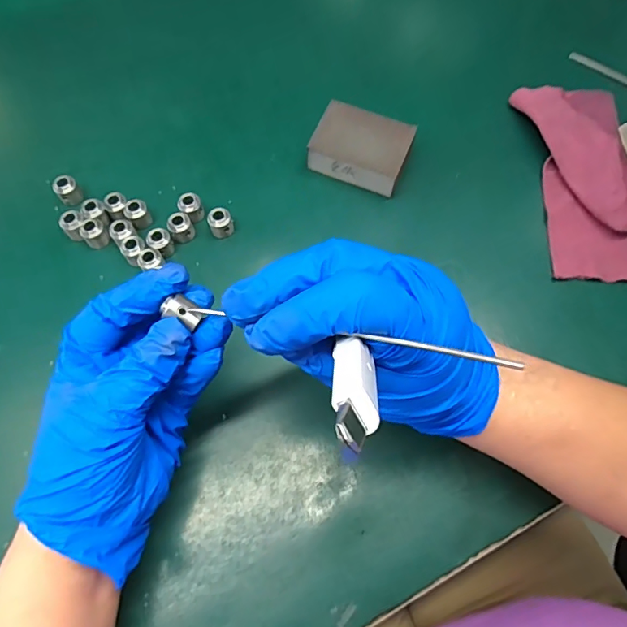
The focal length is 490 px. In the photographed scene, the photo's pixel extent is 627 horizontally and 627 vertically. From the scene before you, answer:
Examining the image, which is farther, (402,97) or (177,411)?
(402,97)

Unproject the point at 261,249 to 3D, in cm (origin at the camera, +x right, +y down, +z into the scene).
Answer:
(-3.8, -4.6, 35.7)

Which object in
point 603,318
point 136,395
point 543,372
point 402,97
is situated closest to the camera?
point 136,395

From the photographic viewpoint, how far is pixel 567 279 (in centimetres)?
34.5

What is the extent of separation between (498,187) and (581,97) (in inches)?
4.19

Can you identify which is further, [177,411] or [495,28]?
[495,28]

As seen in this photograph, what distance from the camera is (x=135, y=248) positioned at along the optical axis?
0.337m

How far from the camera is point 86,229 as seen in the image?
0.341 m

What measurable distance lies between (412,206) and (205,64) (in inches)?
8.97

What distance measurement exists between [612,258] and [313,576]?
11.41 inches

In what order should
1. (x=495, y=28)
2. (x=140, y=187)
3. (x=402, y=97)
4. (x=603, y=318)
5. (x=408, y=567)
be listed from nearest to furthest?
(x=408, y=567)
(x=603, y=318)
(x=140, y=187)
(x=402, y=97)
(x=495, y=28)

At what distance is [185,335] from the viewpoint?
223 millimetres

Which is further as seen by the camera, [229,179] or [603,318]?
[229,179]

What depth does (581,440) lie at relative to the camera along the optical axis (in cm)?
24.2

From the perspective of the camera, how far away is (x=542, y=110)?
38.9 cm

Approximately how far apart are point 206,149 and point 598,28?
1.321ft

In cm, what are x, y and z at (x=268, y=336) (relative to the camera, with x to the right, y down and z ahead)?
(-1.7, 0.8, 18.1)

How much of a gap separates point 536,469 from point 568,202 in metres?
0.210

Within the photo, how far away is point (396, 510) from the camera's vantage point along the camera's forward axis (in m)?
0.287

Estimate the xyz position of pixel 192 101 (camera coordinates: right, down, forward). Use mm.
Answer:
(-101, -177, 414)

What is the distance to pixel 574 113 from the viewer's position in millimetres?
384

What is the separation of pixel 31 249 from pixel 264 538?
10.18 inches

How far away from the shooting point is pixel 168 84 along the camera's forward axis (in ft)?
1.392
